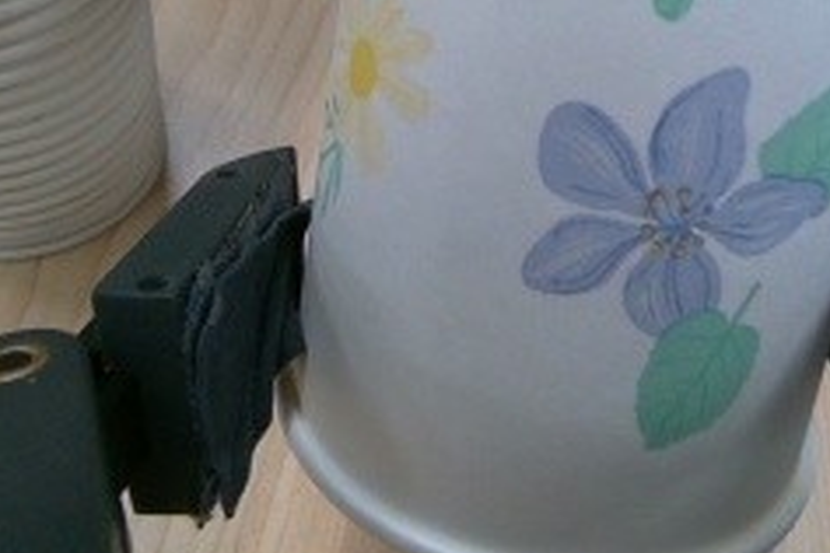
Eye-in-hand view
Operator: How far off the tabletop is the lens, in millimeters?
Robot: 189mm
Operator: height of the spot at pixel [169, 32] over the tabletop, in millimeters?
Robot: 0mm
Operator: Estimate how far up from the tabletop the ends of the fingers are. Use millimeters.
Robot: 95mm
